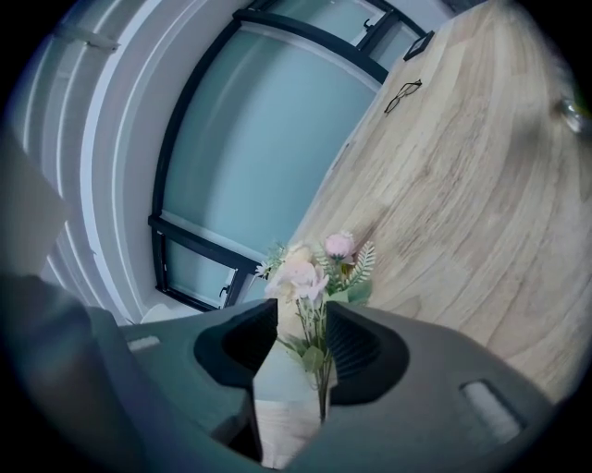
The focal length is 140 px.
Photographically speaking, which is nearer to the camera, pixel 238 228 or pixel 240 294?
pixel 238 228

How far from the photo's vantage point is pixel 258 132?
746 millimetres

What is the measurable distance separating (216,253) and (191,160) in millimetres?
722

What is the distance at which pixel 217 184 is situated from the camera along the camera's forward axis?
2.865 feet

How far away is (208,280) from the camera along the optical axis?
1.250 metres

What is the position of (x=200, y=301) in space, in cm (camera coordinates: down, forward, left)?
(80.3, 136.8, 114.9)

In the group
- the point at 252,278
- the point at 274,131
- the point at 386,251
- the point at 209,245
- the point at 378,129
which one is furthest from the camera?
the point at 252,278

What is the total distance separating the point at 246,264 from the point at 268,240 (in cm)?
26.8

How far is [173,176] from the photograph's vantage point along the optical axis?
2.666 ft

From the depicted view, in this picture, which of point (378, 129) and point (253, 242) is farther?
point (253, 242)

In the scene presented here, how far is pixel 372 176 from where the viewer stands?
0.789 ft

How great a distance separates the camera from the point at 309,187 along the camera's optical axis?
920 mm

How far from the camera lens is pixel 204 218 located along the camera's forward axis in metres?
0.977

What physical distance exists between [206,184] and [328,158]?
0.863 m

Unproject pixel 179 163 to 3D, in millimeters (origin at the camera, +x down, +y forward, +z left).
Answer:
(-512, 778, 856)

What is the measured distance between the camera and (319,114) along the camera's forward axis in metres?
0.708

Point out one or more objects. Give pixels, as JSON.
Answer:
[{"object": "flowers", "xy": [305, 272]}]

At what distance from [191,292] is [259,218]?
1.287 m
